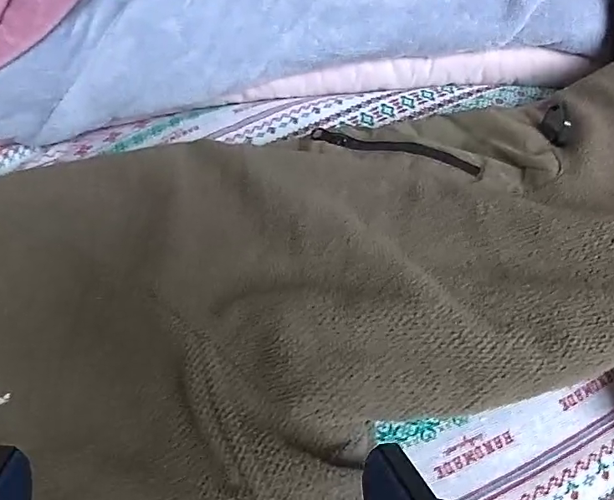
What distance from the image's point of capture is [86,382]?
242mm

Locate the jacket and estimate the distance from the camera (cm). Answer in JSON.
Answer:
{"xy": [156, 312], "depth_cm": 26.2}

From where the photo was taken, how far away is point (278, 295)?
0.252 meters

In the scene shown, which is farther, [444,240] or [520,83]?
[520,83]

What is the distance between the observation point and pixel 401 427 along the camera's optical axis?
0.241 meters

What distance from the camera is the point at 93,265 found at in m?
0.294

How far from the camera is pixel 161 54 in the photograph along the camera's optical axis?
0.364 m

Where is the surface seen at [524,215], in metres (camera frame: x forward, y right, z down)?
(0.244, 0.110, -0.019)

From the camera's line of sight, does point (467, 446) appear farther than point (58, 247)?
No

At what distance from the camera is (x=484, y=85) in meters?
0.387

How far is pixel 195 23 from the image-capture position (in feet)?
1.158

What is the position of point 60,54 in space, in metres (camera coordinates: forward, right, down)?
(0.348, -0.180, -0.158)

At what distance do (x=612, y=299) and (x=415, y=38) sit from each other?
0.239 m

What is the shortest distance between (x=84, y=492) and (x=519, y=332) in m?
0.211

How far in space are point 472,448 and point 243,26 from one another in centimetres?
31.1

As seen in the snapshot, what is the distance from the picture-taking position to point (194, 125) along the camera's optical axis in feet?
1.301

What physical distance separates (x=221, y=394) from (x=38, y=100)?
29.8cm

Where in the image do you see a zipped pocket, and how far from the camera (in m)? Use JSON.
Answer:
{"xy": [405, 153], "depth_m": 0.310}
